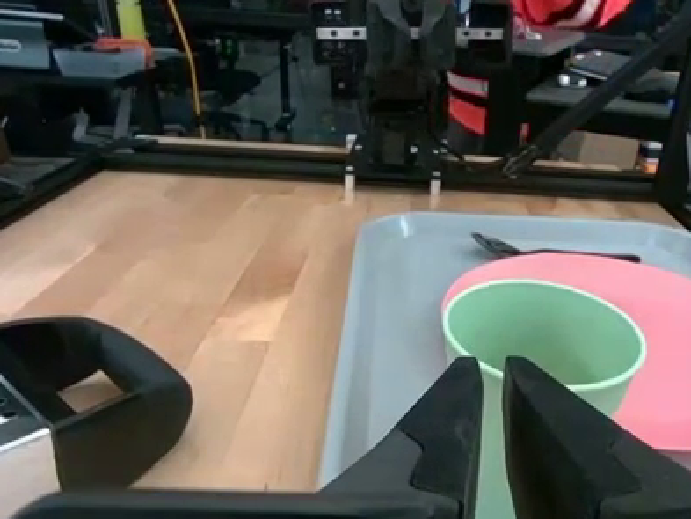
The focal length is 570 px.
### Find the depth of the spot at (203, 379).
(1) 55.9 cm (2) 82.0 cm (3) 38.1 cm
3

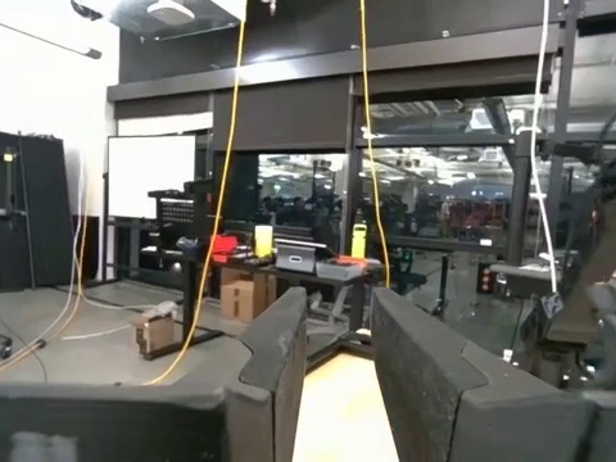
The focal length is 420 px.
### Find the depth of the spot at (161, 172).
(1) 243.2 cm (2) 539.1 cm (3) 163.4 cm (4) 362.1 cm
4

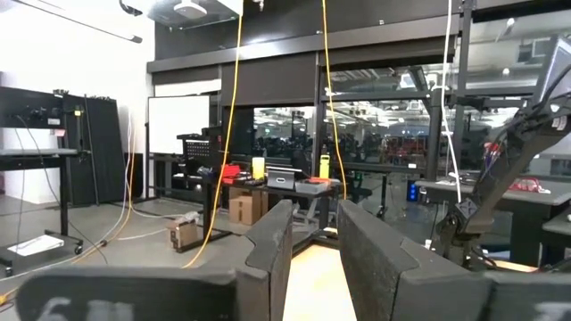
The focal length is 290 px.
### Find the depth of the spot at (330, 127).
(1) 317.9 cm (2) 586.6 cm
1

